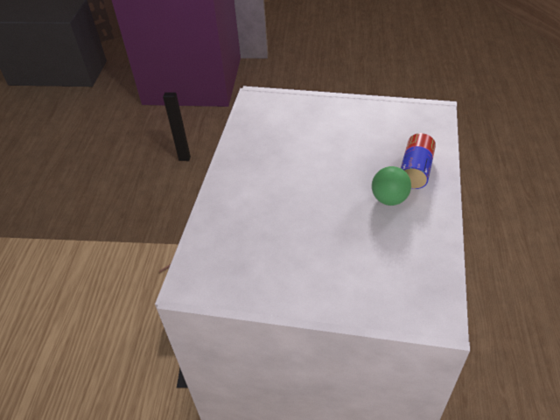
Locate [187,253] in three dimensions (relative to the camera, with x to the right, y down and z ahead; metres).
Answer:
(-0.096, 0.045, 0.567)

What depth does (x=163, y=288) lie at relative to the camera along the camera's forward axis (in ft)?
1.768

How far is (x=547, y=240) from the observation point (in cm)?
223.0

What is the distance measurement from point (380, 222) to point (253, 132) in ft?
0.699

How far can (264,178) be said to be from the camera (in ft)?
2.092

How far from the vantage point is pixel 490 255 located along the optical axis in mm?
2190

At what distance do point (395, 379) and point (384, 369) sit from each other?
0.021 m

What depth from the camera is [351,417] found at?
632 mm

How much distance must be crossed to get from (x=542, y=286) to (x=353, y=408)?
5.708 ft

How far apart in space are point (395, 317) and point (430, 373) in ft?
0.229

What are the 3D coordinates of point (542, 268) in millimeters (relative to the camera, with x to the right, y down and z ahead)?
(1043, 231, 2137)

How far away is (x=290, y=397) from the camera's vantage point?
2.035 feet

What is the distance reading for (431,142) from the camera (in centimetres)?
62.4

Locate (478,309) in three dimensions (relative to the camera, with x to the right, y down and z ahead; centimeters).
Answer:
(74.4, 37.3, 202.7)

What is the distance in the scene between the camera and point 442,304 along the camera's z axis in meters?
0.510

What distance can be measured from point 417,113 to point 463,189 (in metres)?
1.859

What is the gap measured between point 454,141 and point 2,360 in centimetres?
86.5

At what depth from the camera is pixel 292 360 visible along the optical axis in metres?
0.551
